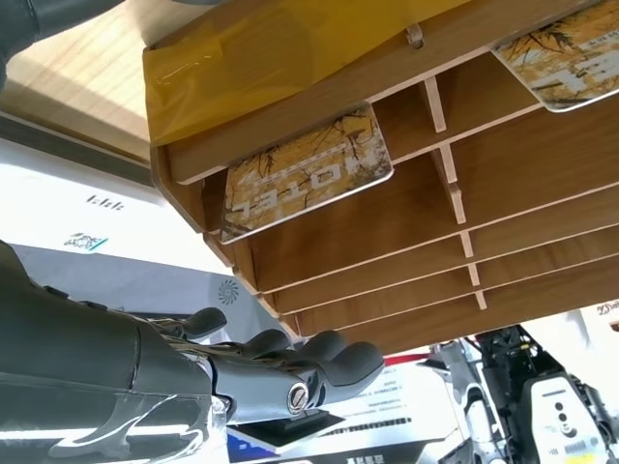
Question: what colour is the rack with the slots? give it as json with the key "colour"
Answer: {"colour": "brown"}

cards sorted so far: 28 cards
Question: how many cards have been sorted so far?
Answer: 28 cards

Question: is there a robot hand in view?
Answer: yes, there is

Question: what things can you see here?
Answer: there's a wooden rack with slots, a couple of printed cards, dark robot fingers, some yellow wrapping and white robot parts in the background.

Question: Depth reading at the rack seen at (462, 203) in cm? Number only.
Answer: 18.8

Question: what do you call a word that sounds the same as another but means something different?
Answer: it's called a homophone, like "pair" and "pear".

